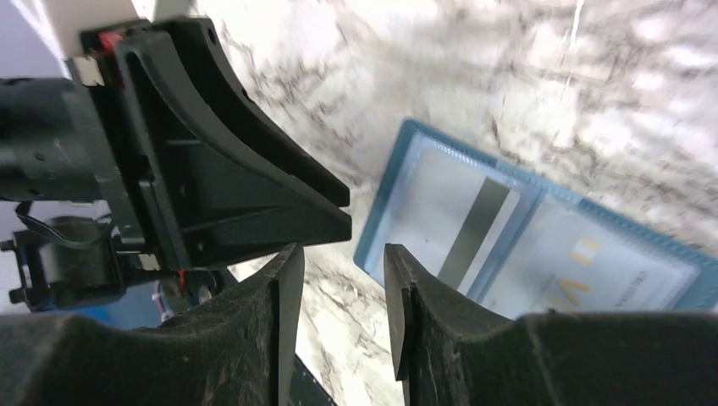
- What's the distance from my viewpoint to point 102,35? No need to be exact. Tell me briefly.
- The z-distance from the camera to point 102,35 is 5 in.
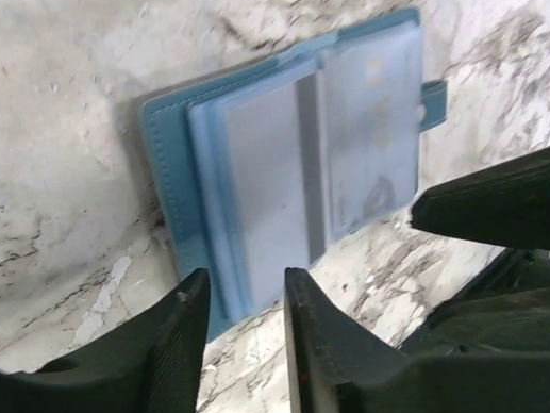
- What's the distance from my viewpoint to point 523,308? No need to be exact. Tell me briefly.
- The z-distance from the camera to point 523,308 is 4 in.
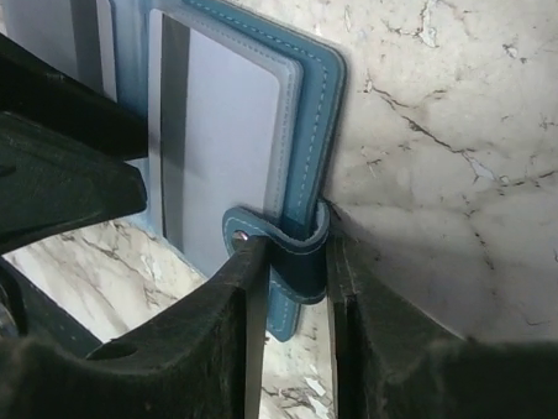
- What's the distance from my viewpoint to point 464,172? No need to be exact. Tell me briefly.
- The z-distance from the camera to point 464,172 is 5 in.
